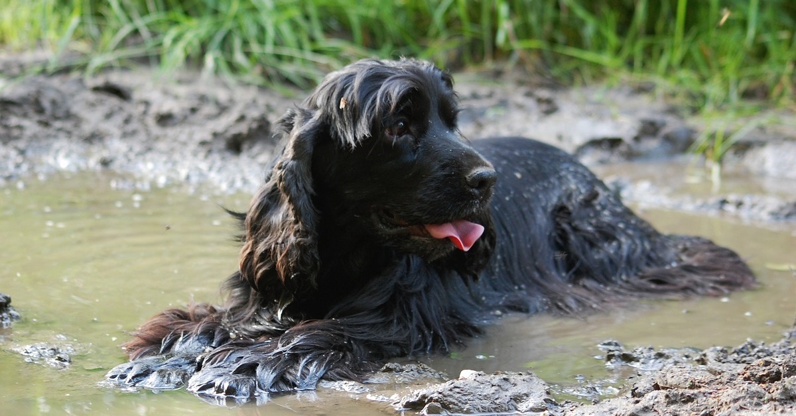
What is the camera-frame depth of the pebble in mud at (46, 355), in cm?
364.3
